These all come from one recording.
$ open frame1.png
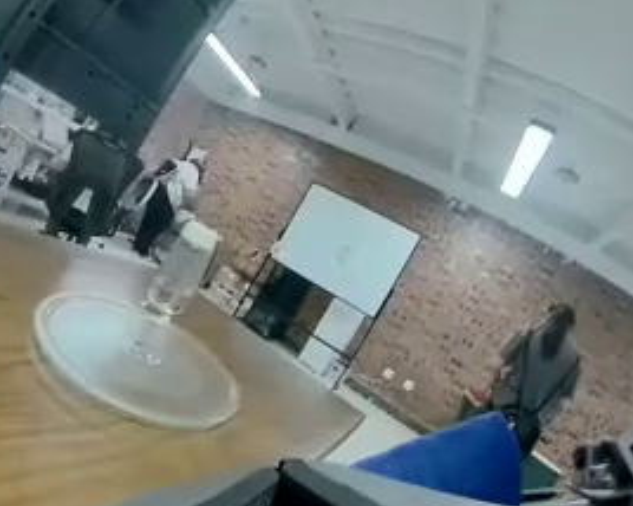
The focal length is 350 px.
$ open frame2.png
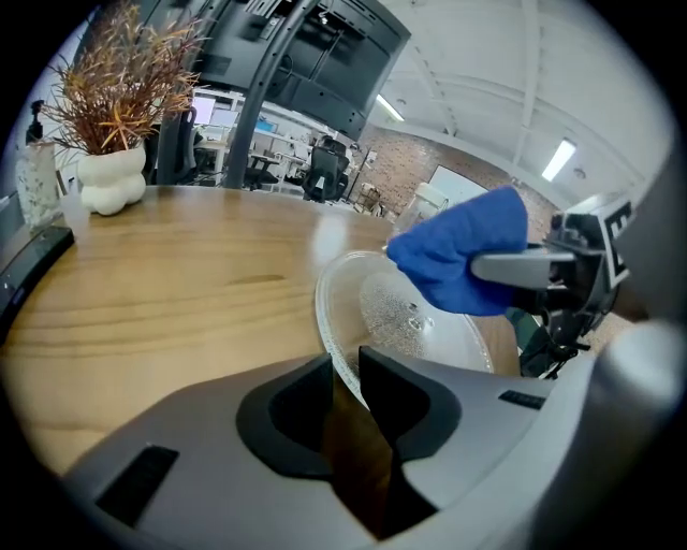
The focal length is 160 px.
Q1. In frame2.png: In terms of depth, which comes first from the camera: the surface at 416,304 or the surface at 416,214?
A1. the surface at 416,304

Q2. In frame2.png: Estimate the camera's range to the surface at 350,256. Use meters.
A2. 0.2 m

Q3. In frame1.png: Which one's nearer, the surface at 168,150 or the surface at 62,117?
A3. the surface at 62,117

